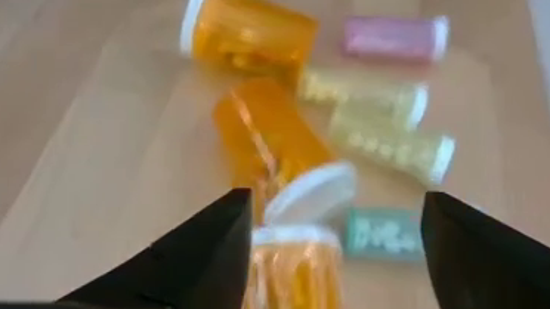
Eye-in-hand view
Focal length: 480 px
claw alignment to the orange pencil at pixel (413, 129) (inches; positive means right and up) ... not in frame
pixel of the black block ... can't see any black block
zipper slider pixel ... not in the image
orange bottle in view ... yes
